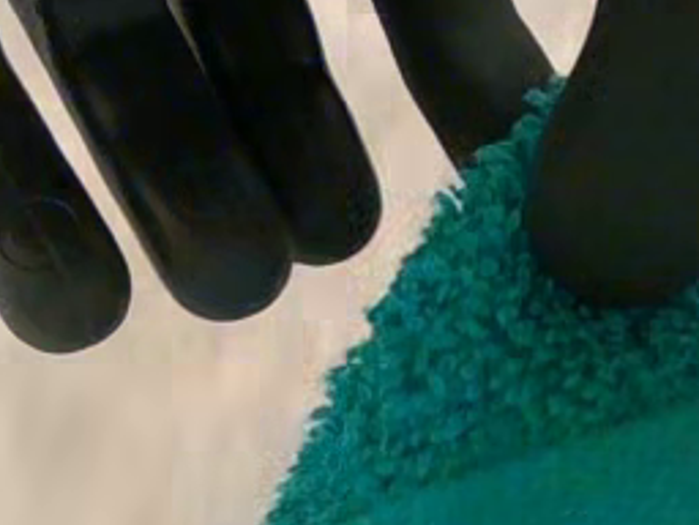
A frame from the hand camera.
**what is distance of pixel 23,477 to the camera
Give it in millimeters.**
Around 497 millimeters.

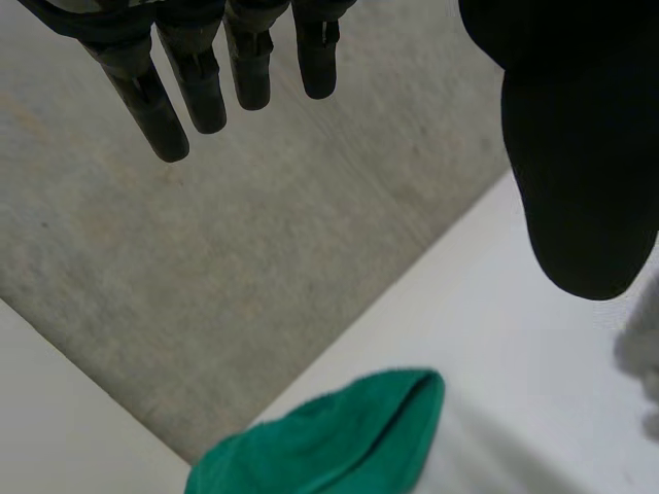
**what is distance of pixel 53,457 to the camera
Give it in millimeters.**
Around 484 millimeters.

